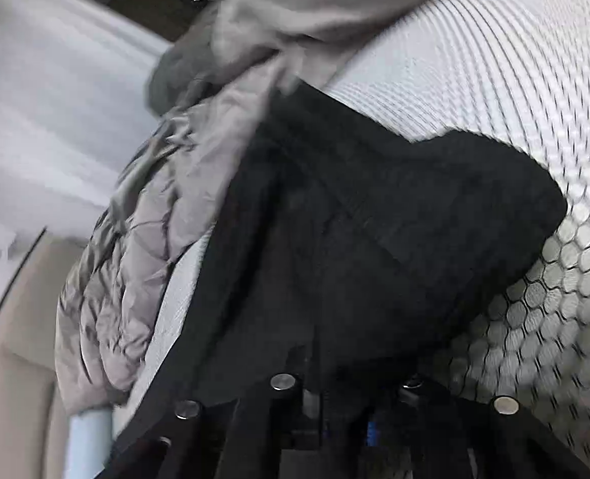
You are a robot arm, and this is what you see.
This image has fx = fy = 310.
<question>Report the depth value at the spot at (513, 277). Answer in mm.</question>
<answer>roughly 98 mm</answer>
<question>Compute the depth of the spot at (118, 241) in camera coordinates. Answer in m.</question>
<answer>roughly 0.855 m</answer>
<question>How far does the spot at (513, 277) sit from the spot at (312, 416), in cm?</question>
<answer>roughly 9.0 cm</answer>
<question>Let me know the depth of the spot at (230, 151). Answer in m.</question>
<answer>roughly 0.480 m</answer>
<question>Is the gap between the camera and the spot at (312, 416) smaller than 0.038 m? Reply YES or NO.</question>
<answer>NO</answer>
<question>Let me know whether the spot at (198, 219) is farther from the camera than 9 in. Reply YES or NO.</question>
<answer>YES</answer>
